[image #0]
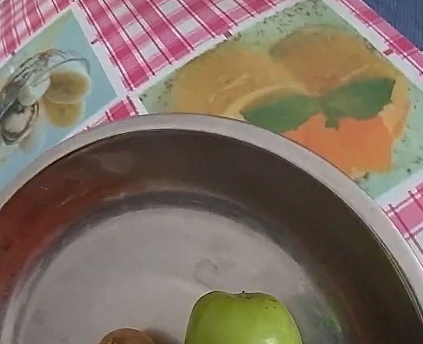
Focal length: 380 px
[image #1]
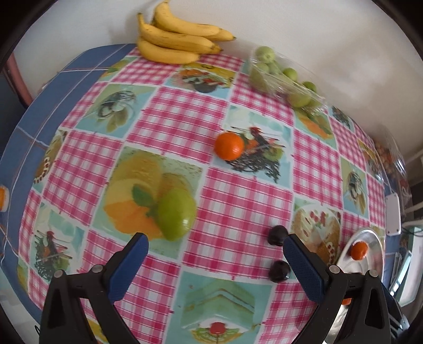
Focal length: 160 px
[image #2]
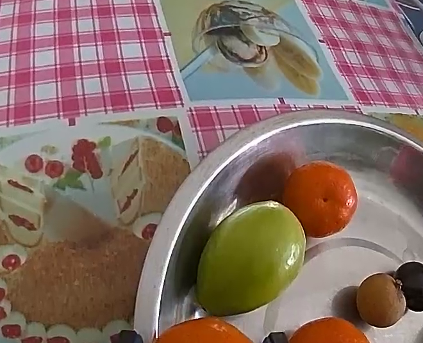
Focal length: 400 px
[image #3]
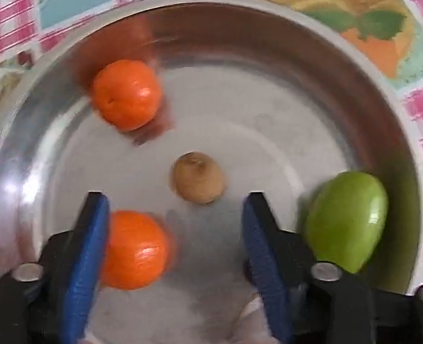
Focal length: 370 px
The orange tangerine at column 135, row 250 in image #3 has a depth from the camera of 16.4 centimetres.
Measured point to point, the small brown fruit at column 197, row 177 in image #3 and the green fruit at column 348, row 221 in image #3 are 7.4 centimetres apart.
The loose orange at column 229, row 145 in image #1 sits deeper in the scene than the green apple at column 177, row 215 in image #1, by 3.7 centimetres.
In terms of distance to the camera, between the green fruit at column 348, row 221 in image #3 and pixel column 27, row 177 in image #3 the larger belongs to pixel column 27, row 177 in image #3.
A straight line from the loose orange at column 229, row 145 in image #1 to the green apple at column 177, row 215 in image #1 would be 9.8 centimetres long.
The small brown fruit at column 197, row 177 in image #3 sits 17.7 centimetres from the camera.
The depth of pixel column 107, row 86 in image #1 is 22.2 centimetres.
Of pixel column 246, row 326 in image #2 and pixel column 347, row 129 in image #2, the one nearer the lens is pixel column 246, row 326 in image #2.
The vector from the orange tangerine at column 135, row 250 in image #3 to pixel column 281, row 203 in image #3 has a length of 8.0 centimetres.
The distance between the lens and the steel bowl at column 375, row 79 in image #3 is 16.9 centimetres.
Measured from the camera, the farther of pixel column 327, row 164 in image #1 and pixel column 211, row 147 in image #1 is pixel column 327, row 164 in image #1.
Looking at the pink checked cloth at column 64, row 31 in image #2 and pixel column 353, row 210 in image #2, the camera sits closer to pixel column 353, row 210 in image #2.
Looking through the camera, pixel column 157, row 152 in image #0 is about 15.5 centimetres away.
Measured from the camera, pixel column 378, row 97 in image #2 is 26.9 centimetres away.
